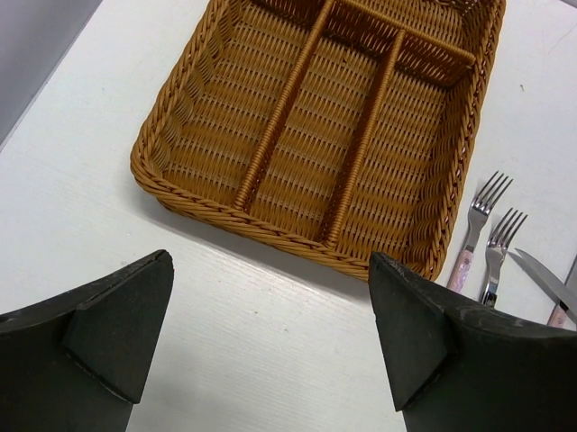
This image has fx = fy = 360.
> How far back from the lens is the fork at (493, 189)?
16.4 inches
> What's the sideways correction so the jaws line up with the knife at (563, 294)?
12.8 inches to the right
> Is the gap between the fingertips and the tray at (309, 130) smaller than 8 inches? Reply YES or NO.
NO
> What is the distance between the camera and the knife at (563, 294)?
15.7 inches
